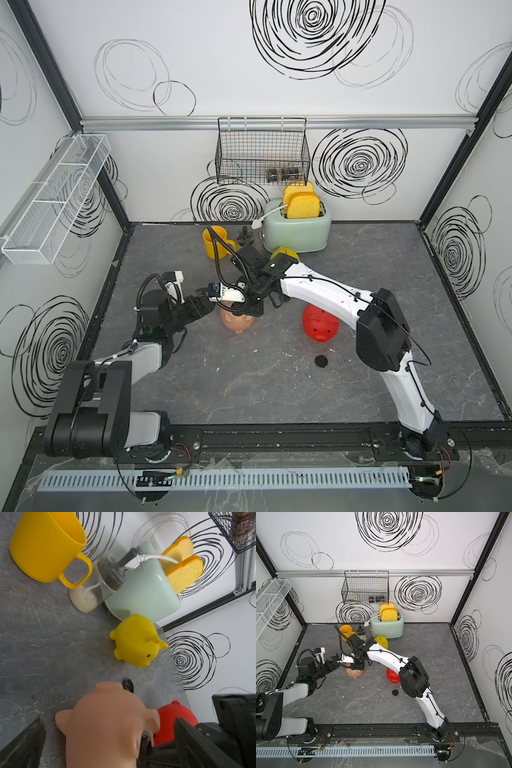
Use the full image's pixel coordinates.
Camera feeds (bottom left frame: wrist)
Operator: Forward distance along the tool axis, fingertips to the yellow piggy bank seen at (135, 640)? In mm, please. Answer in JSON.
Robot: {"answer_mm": 217}
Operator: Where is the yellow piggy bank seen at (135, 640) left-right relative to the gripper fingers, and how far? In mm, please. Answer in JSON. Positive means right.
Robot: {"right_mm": 59}
